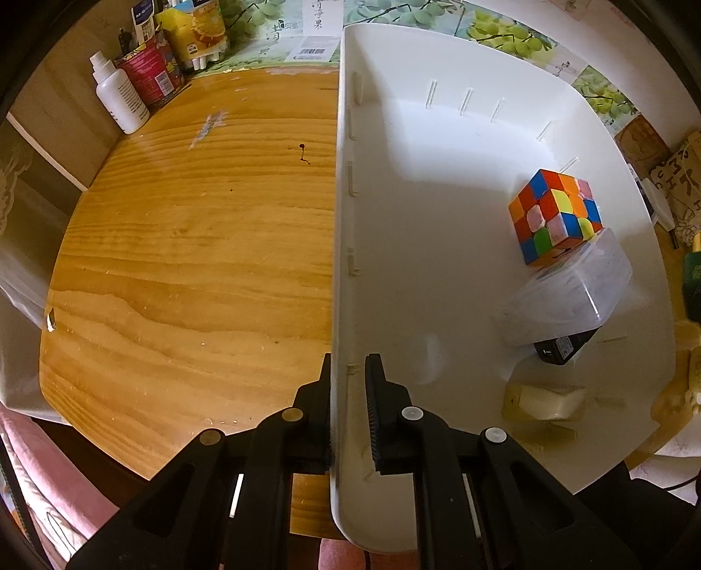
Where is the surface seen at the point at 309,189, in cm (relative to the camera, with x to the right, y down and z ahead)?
(-3.1, -7.9, 19.4)

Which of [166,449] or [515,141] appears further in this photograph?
[515,141]

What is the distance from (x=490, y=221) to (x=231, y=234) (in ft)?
0.667

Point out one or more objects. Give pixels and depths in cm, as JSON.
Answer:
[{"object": "white bin", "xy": [438, 132], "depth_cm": 21.2}, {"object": "wooden table", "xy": [197, 219], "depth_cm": 18.7}, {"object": "black adapter", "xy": [563, 349], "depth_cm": 13.4}]

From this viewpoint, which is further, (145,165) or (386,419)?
(145,165)

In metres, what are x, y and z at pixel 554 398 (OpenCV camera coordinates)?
(0.122, 0.063, 0.118)

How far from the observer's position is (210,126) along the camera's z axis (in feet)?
0.700

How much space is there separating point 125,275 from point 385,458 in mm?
243

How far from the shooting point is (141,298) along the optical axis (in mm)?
171

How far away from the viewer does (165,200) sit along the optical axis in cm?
19.2

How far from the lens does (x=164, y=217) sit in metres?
0.187

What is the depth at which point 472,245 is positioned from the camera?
7.28 inches

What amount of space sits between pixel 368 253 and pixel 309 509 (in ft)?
0.607

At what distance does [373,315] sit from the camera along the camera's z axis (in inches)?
6.64

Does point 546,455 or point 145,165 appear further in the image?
point 145,165

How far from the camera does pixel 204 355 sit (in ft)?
0.536

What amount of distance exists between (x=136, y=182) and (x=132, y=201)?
1.04 inches

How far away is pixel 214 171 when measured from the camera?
0.199 m
